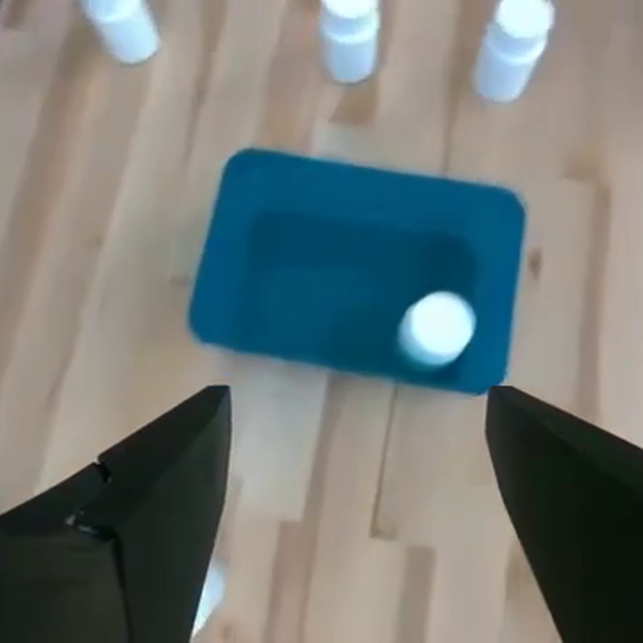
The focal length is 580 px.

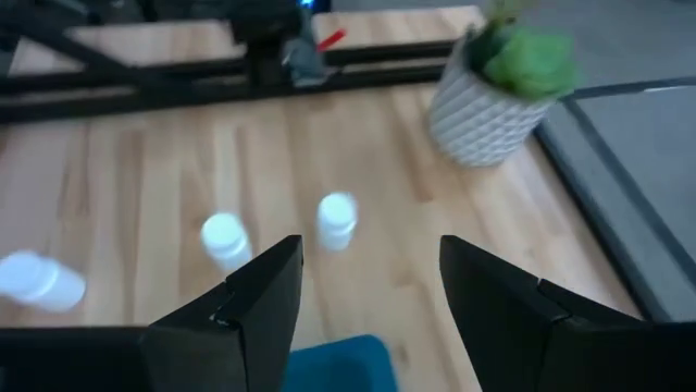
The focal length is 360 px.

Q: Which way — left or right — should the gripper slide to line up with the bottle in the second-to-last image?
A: right
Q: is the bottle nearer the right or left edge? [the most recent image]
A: left
